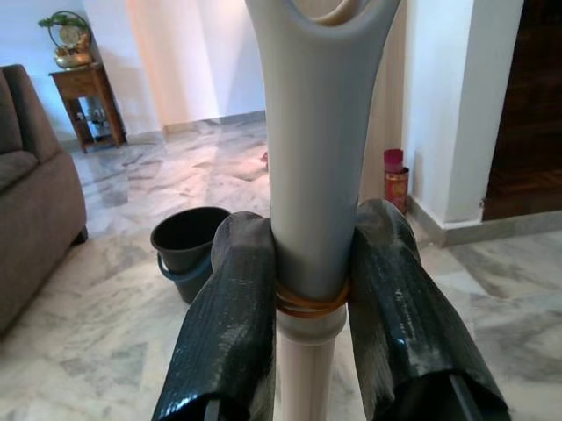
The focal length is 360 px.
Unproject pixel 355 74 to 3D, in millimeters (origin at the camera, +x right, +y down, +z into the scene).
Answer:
(13, -24, 63)

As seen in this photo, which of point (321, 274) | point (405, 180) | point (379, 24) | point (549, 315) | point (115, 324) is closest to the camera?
point (379, 24)

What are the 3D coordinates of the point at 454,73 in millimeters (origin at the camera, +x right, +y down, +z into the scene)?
(540, -431, 1125)

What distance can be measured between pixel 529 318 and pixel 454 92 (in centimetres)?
71.4

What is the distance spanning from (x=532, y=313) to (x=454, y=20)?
0.90 meters

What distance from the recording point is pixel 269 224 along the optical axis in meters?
0.09

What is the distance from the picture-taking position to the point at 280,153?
0.234 feet

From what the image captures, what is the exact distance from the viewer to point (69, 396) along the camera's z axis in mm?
1005

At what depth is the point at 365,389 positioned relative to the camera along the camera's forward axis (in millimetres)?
70

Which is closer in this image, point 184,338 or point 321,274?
point 184,338

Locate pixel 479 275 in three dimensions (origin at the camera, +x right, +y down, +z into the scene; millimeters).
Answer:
(651, 221, 1186)

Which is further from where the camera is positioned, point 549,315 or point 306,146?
point 549,315

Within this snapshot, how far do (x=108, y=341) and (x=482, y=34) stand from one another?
1.47 meters

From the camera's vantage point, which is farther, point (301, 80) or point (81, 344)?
point (81, 344)

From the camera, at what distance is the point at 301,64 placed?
0.06m

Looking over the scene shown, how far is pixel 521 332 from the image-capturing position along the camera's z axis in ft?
3.23

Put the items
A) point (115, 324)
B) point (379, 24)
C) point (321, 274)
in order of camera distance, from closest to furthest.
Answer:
1. point (379, 24)
2. point (321, 274)
3. point (115, 324)

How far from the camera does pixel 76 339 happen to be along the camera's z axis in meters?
1.18

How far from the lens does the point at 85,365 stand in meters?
1.09

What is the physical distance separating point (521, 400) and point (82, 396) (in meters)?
1.15

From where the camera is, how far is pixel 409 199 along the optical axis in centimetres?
154.5

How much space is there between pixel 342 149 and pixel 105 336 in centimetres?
133.0
